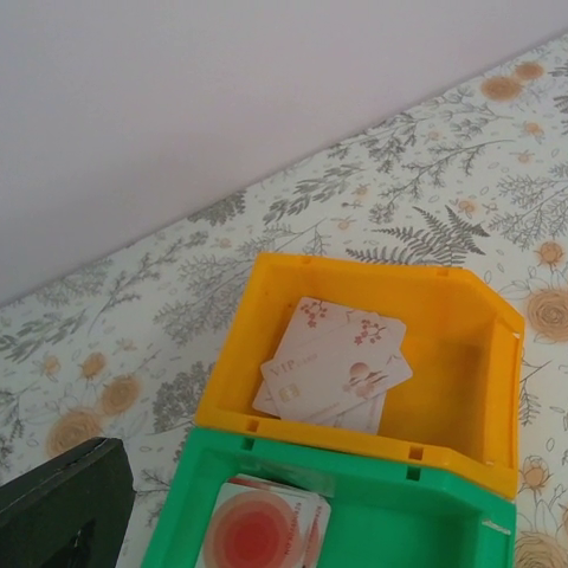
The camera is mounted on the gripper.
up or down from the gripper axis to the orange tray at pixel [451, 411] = down
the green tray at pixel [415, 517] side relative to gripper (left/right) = right
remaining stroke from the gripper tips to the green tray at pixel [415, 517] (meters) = 0.15
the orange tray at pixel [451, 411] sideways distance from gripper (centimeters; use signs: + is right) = +6
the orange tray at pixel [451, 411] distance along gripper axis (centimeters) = 21
